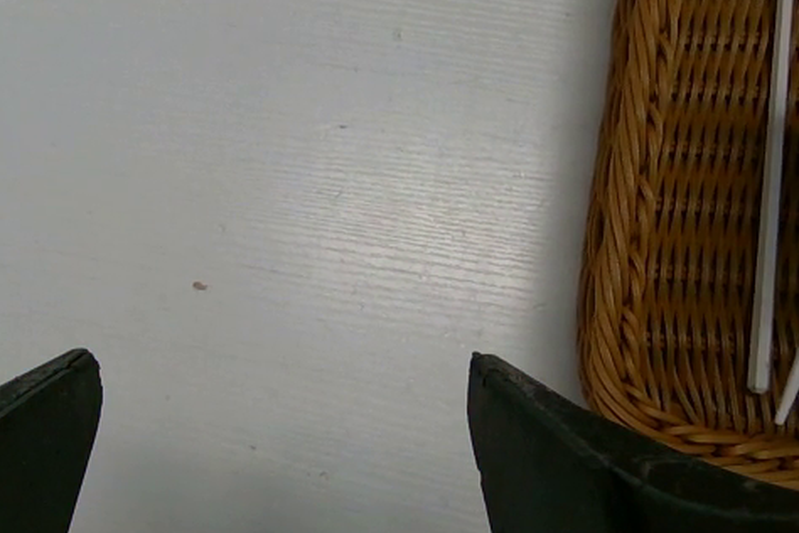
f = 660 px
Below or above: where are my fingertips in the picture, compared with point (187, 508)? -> above
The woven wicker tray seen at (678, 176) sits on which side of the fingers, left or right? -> right
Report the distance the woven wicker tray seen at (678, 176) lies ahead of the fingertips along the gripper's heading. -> 13.7 centimetres
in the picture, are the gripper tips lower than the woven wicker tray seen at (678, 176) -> yes
